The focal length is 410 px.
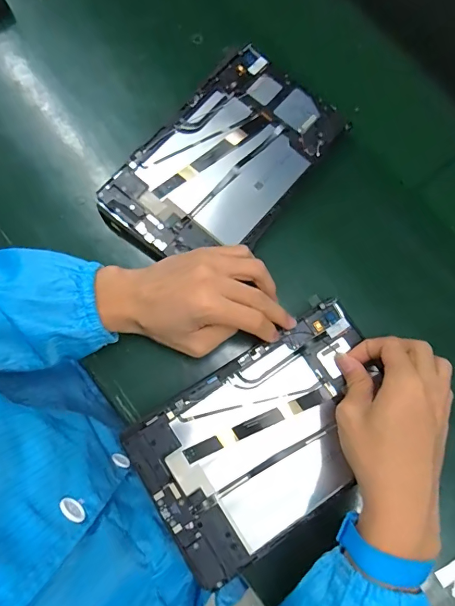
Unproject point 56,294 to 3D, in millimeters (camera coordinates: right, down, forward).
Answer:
(-145, -7, 346)

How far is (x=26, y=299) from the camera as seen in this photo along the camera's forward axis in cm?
33.7

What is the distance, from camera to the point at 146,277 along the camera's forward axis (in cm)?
37.4

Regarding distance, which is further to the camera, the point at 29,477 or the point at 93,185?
the point at 93,185

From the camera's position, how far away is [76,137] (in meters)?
0.466

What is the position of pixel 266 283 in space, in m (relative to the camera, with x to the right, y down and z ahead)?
(0.036, -0.018, 0.371)

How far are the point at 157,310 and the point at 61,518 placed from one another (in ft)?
0.545

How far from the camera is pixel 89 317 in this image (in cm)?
35.8

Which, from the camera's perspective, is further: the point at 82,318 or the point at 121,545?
the point at 82,318

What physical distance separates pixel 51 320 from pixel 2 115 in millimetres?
280

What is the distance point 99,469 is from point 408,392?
0.265 m

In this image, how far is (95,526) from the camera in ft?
0.948

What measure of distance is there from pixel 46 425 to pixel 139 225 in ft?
0.664

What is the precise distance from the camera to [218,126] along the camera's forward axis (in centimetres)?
43.6

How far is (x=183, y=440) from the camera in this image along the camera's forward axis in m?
0.369

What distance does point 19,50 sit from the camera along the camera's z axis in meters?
0.481

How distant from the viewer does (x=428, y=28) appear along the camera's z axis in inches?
33.77

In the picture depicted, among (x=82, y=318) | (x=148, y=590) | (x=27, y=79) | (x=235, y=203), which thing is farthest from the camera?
(x=27, y=79)

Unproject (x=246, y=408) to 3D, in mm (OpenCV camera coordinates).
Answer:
(17, 97, 377)

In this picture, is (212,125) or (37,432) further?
(212,125)

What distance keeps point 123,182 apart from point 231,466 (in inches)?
11.62

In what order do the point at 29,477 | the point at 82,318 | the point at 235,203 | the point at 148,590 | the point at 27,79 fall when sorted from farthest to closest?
1. the point at 27,79
2. the point at 235,203
3. the point at 82,318
4. the point at 148,590
5. the point at 29,477

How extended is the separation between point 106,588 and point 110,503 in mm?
78
